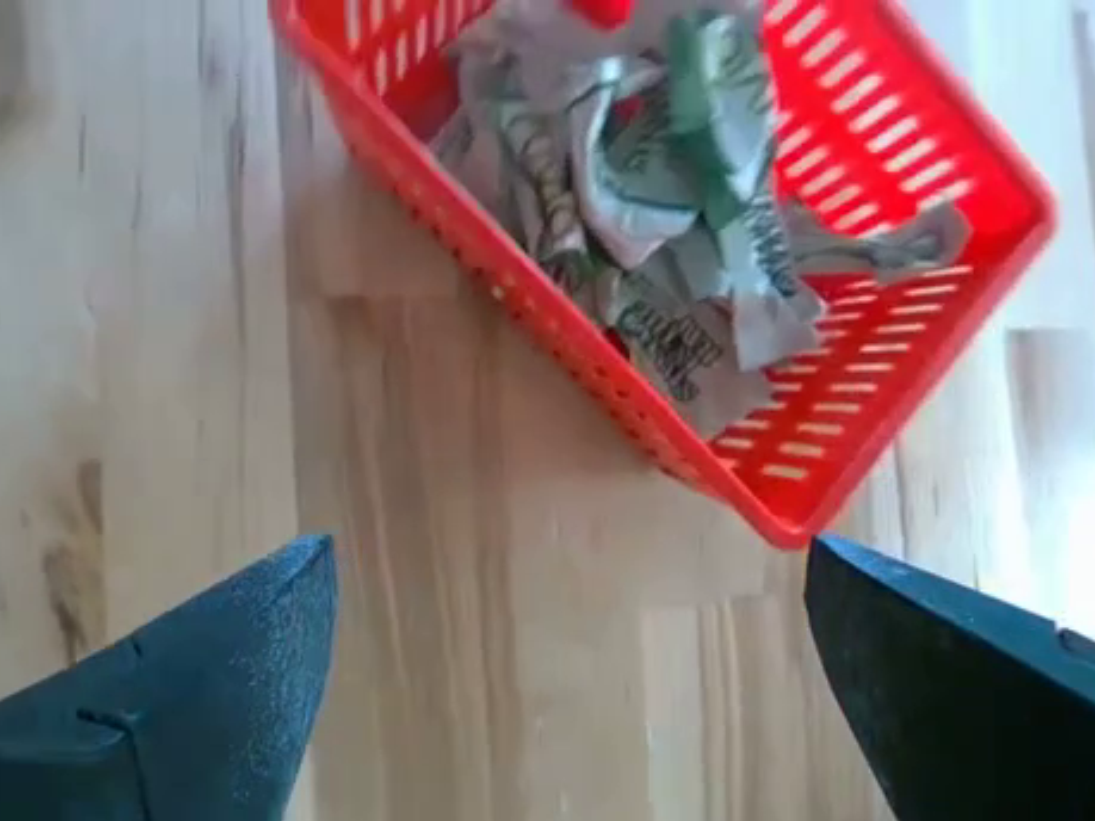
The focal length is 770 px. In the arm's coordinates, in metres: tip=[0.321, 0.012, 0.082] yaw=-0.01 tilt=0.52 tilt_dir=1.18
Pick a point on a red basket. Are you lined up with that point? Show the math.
Red basket: pixel (891, 144)
Spot straight below the gripper: (474, 546)
Gap right in the image ≈ 0.101 m
Gap up in the image ≈ 0.101 m
Image right, in the arm's axes = (cos(yaw), sin(yaw)) = (cos(-0.01), sin(-0.01)) = (1.000, -0.010)
Image up, in the arm's axes = (-sin(yaw), cos(yaw)) = (0.010, 1.000)
Move = gap right × image right + gap up × image up = 0.101 × (1.000, -0.010) + 0.101 × (0.010, 1.000) = (0.102, 0.100) m
Target = tip + move = (0.321, 0.012) + (0.102, 0.100) = (0.423, 0.112) m
Length of the move = √(0.102² + 0.100²) = 0.143 m
Lined up (within 0.02 m)? 0.143 ≥ 0.02, so no
